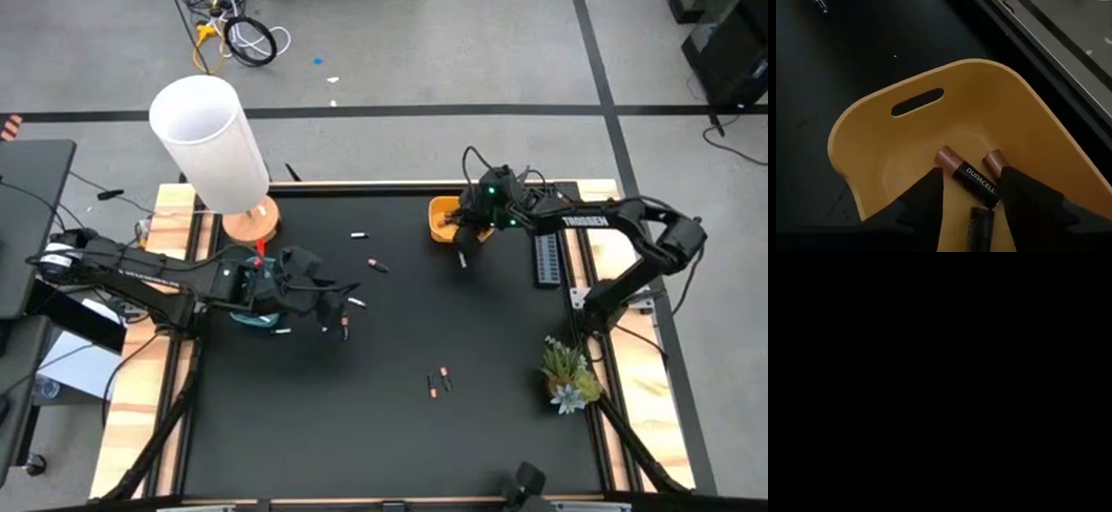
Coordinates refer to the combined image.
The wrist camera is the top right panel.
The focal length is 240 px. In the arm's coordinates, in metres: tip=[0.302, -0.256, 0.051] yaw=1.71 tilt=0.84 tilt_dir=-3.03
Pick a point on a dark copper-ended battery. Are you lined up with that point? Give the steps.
Dark copper-ended battery: at (973, 180)
Going straight down, the gripper lands at: (960, 200)
Gap right in the image ≈ 0.007 m
Gap up in the image ≈ 0.010 m
Image right, in the arm's axes = (cos(yaw), sin(yaw)) = (cos(1.71), sin(1.71)) = (-0.139, 0.990)
Image up, in the arm's axes = (-sin(yaw), cos(yaw)) = (-0.990, -0.139)
Move = gap right × image right + gap up × image up = 0.007 × (-0.139, 0.990) + 0.010 × (-0.990, -0.139) = (-0.011, 0.006) m
Goal = tip + move = (0.302, -0.256) + (-0.011, 0.006) = (0.291, -0.250) m
Distance to move = √((-0.011)² + 0.006²) = 0.013 m
Lined up (within 0.02 m)? 0.013 < 0.02, so yes
